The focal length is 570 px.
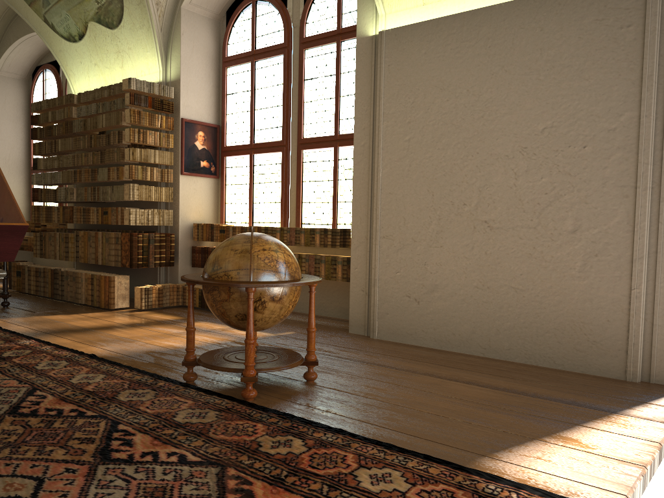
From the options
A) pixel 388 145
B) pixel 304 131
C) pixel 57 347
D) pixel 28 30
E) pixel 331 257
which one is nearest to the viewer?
pixel 57 347

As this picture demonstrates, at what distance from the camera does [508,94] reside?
6.37 meters

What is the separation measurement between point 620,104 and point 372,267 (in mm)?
3414

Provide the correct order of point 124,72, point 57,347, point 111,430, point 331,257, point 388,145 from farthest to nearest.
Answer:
point 124,72 > point 331,257 > point 388,145 > point 57,347 > point 111,430

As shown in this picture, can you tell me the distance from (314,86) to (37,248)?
671 cm

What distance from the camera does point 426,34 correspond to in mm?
6985

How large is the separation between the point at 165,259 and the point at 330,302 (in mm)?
3048

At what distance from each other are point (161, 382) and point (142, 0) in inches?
290

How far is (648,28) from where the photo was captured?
5.49 meters

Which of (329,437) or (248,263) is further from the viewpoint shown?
(248,263)

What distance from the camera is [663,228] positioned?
5549 mm

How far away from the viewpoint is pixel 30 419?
411cm

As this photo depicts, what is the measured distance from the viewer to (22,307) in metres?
9.62

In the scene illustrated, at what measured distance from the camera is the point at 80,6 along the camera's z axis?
10.7 metres

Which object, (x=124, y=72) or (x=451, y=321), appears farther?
(x=124, y=72)

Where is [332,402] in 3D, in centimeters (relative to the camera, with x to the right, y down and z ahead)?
(1, 118, 477)

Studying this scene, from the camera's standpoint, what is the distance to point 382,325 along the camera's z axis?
7.51 meters

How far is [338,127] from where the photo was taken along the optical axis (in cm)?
901

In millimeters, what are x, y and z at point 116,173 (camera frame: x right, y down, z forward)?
(-3667, -1480, 9778)

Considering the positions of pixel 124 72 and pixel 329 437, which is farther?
pixel 124 72

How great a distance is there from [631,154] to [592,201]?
1.85 ft

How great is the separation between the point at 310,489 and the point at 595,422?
251 cm

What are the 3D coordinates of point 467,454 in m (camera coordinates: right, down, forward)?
(0.88, 1.26, 3.73)
